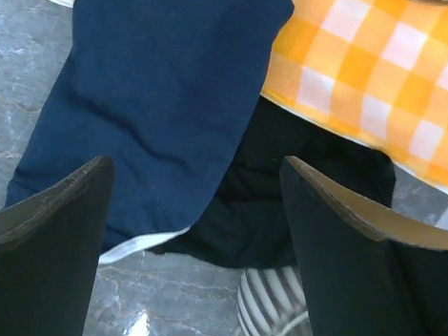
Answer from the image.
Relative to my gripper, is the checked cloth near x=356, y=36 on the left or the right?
Right
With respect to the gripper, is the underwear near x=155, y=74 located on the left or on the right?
Left
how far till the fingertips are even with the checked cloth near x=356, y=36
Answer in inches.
4.5 in
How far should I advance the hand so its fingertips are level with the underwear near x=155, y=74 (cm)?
6.4 cm
